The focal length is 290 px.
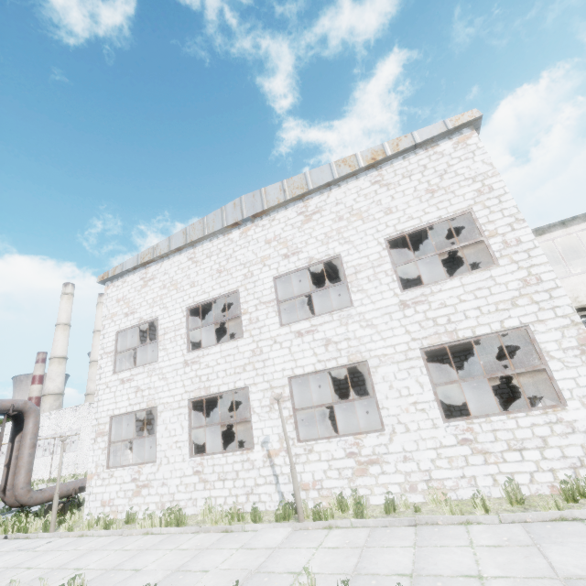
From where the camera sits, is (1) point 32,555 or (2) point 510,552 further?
(1) point 32,555

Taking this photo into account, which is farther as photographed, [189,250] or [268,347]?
[189,250]

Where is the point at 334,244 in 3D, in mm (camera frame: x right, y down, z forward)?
(1593, -1873, 11203)

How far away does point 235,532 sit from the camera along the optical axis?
7980 mm

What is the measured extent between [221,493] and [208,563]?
3.91 m

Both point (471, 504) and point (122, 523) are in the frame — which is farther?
point (122, 523)

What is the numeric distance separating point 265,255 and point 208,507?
9.38 meters

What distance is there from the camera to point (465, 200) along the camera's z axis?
9695mm

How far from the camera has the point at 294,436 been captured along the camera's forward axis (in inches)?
382

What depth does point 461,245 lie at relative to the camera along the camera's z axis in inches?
369

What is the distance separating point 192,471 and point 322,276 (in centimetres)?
1468

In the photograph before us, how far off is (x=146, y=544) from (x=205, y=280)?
9176 mm

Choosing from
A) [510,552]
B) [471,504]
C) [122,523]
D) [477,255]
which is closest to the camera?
[510,552]

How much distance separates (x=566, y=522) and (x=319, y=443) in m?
5.78

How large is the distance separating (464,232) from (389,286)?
7.24 meters

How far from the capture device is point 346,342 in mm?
9914

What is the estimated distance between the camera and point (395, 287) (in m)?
9.80

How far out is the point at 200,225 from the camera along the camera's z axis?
1410cm

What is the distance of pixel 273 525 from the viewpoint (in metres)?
7.69

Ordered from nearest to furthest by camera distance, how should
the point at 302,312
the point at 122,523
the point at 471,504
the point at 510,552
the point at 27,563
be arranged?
1. the point at 510,552
2. the point at 471,504
3. the point at 27,563
4. the point at 122,523
5. the point at 302,312

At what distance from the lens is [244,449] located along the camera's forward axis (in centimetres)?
1032

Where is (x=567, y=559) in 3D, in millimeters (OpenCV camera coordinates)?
(4150, 4039, 4434)

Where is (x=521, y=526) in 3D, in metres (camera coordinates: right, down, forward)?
(4.43, 4.53, 5.68)
